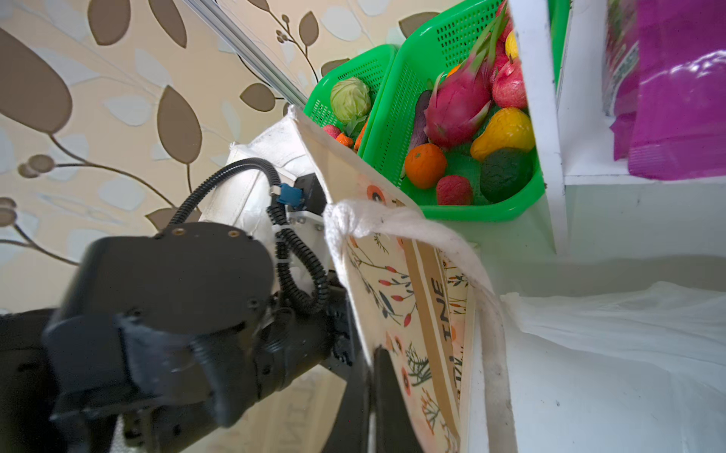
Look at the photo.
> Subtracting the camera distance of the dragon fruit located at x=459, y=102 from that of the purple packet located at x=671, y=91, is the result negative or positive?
negative
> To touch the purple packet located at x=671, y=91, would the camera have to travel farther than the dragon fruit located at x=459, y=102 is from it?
no
